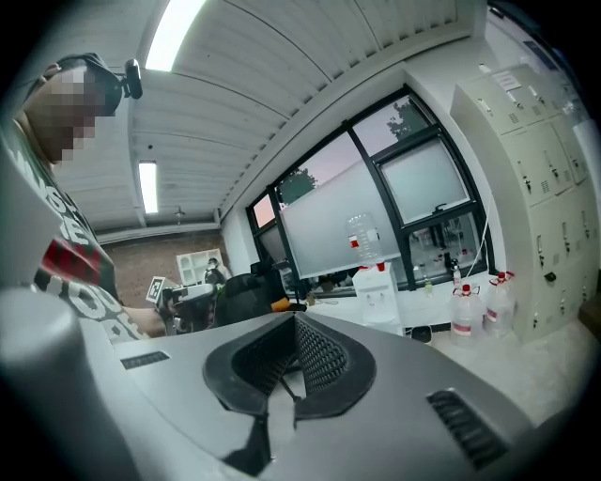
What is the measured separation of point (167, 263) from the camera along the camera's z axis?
94.65 inches

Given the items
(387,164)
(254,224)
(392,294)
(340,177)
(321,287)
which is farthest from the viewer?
(254,224)

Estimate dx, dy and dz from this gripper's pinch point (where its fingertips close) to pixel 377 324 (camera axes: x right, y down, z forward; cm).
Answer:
(64.2, 63.1, 86.5)

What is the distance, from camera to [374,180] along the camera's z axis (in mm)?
1392

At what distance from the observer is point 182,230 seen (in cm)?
267.1

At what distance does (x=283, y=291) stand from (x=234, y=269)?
1895mm

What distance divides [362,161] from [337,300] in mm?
1821

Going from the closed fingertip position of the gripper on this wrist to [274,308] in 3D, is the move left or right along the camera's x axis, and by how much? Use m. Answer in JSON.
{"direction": "left", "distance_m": 0.315}

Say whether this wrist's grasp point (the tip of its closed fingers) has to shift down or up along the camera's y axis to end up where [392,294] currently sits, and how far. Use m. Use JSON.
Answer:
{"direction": "down", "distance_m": 0.342}

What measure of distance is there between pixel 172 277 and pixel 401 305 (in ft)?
12.934

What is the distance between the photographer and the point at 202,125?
3.855ft

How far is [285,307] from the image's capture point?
1833mm

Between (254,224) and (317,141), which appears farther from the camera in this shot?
(254,224)

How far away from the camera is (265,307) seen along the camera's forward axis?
132.5 cm

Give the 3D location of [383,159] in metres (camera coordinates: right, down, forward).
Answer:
(0.911, -0.873, 1.274)

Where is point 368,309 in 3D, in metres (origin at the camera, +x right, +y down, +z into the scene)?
(0.577, 0.572, 1.040)

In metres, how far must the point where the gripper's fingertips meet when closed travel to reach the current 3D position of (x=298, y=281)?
2.387

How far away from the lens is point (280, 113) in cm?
142.3

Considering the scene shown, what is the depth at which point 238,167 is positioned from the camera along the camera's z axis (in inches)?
85.30

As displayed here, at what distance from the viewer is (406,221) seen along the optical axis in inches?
50.81

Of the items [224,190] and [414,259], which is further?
[224,190]

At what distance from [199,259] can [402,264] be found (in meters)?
3.669

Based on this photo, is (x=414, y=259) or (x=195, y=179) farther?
(x=195, y=179)

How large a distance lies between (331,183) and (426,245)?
1386 millimetres

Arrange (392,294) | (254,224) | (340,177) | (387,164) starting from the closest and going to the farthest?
(392,294) → (387,164) → (340,177) → (254,224)

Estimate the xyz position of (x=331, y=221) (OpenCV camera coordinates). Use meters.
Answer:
(0.453, -0.263, 1.904)

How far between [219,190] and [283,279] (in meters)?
2.229
